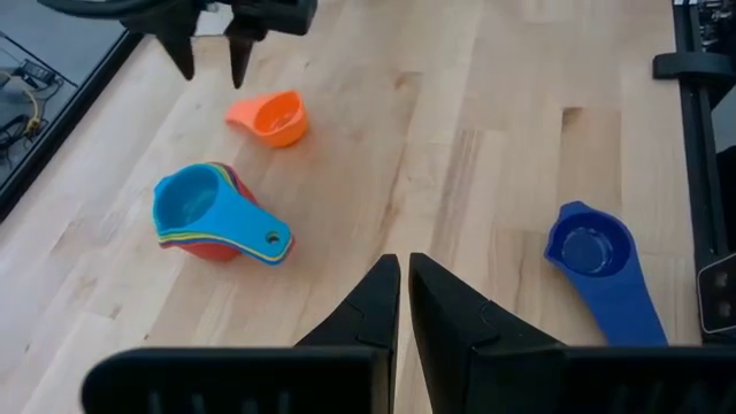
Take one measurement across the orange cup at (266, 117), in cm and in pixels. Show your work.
True size ≈ 5.5 cm
Edges: (262, 95), (271, 145)
Apparent size = sqrt((271 - 262)^2 + (145 - 95)^2) = 51 px
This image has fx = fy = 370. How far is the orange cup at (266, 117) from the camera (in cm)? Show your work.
Depth = focal length * true size / apparent size = 370 * 5.5 / 51 = 39.9 cm
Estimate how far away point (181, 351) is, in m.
0.036
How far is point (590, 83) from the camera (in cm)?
35.1
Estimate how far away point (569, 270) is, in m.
0.254
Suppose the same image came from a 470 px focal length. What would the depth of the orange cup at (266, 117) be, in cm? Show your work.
Depth = focal length * true size / apparent size = 470 * 5.5 / 51 = 50.7 cm
